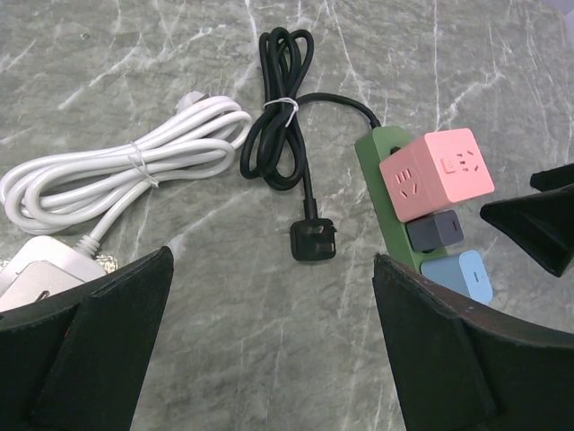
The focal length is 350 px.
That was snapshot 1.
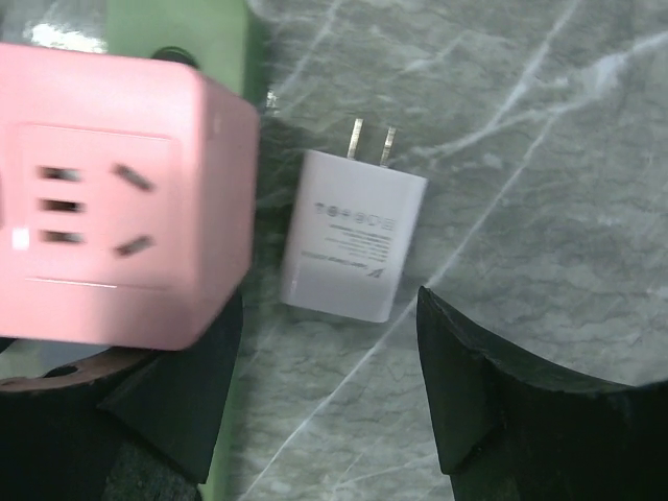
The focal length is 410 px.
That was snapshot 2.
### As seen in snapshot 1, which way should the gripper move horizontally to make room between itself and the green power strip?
left

